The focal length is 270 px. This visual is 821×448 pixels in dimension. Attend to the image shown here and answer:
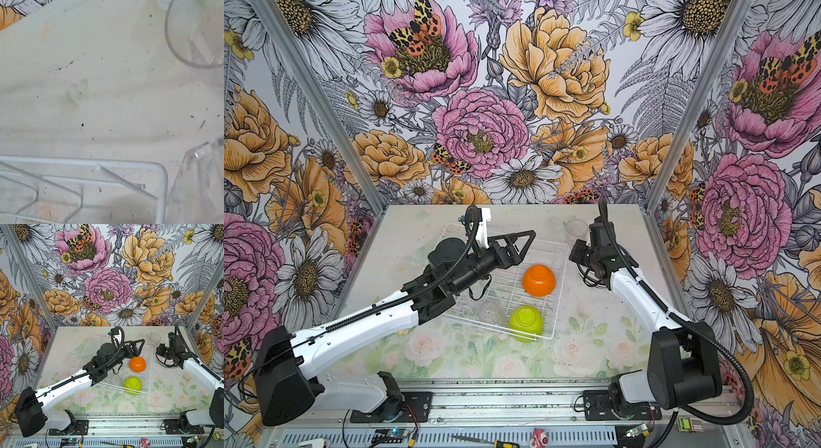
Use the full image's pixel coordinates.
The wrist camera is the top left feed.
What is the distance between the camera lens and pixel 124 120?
32.3 centimetres

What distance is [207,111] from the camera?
26.4 centimetres

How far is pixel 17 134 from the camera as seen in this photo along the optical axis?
0.43m

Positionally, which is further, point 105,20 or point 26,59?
point 26,59

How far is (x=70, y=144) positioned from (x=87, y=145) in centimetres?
2.8

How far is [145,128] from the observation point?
0.30 metres

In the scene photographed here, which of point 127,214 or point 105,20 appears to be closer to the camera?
point 127,214

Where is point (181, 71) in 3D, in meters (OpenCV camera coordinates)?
(0.079, -0.042, 0.298)

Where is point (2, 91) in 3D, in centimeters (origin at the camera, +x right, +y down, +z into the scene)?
(-17.1, -2.8, 48.7)

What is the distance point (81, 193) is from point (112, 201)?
0.05 meters

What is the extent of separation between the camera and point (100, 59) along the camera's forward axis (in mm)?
379

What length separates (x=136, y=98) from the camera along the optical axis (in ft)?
1.06

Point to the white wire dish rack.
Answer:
[162, 195]

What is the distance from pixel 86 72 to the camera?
1.266 ft

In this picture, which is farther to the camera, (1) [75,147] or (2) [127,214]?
(1) [75,147]

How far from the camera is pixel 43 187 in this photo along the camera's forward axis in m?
0.37

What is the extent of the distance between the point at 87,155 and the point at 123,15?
181mm

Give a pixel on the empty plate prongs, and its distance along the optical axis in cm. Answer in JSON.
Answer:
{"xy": [33, 195], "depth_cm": 37.2}

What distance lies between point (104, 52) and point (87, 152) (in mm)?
127
